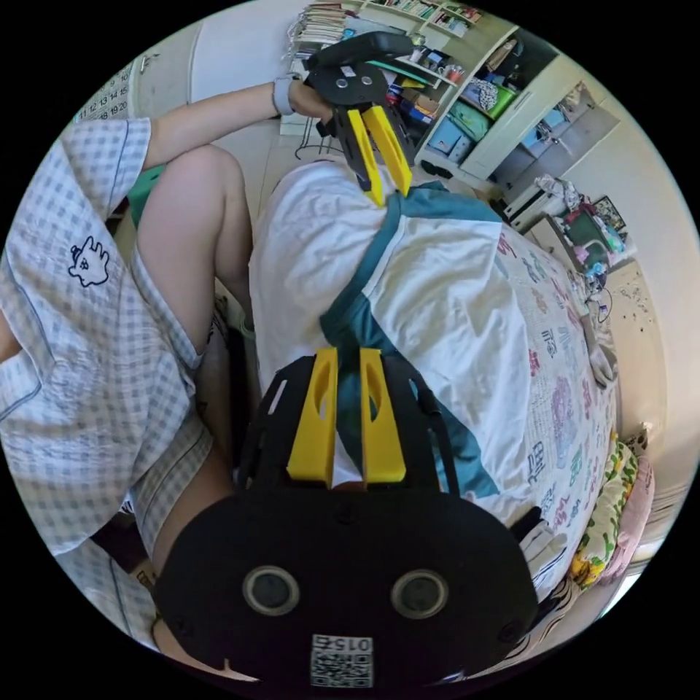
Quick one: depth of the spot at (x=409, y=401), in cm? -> roughly 8 cm
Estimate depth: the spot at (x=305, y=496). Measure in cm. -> roughly 5 cm
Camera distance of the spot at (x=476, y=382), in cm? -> roughly 21 cm
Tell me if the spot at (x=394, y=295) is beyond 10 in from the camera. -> no
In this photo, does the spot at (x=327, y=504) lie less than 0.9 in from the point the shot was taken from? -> no
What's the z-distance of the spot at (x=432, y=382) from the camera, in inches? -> roughly 8 in
